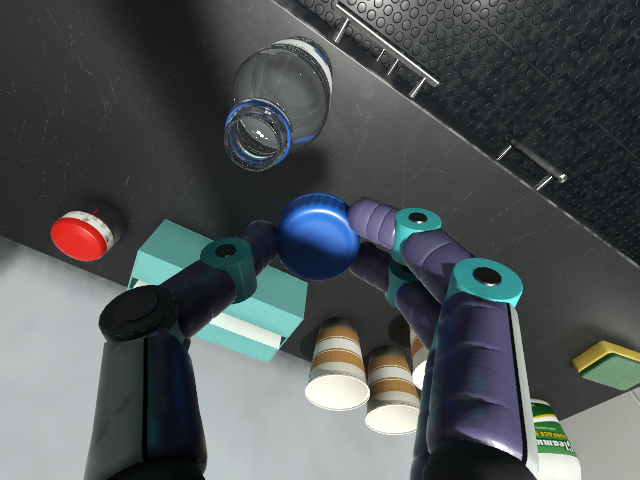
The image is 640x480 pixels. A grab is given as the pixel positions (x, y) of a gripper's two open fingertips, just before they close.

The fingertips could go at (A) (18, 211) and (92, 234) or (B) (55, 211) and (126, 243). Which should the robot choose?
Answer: B

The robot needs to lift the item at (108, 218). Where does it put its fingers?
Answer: [[60, 205], [119, 251]]

